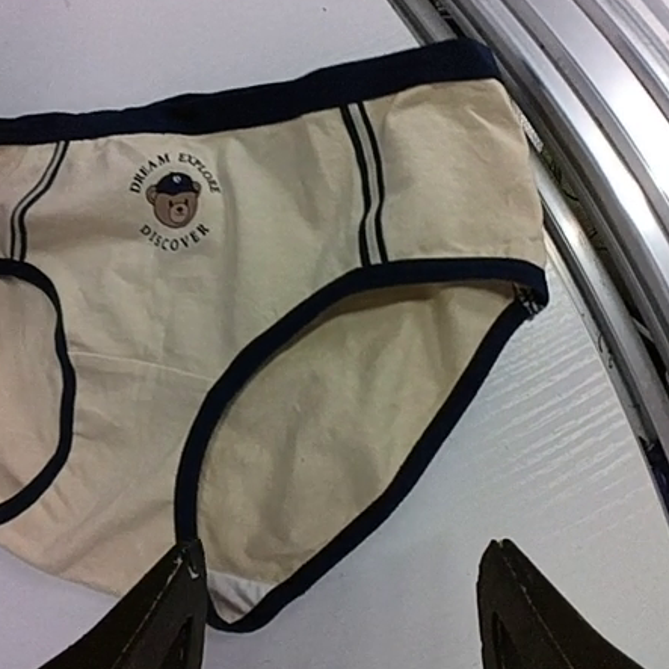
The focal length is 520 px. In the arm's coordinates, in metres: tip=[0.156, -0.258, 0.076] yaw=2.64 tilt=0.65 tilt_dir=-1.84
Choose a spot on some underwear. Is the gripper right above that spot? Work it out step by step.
Underwear: at (209, 316)
Spot straight below the gripper: (380, 506)
Offset right in the picture: about -0.064 m
Offset up in the picture: about 0.066 m
Picture right, in the arm's axes = (cos(yaw), sin(yaw)) = (cos(2.64), sin(2.64)) = (-0.877, 0.481)
Picture up, in the arm's axes = (-sin(yaw), cos(yaw)) = (-0.481, -0.877)
Move = offset right * picture right + offset up * picture up = -0.064 * (-0.877, 0.481) + 0.066 * (-0.481, -0.877) = (0.024, -0.089) m
New position = tip + move = (0.156, -0.258) + (0.024, -0.089) = (0.180, -0.347) m
Length of the move = sqrt(0.024^2 + (-0.089)^2) = 0.092 m
Lined up (within 0.02 m)? 0.092 >= 0.02, so no
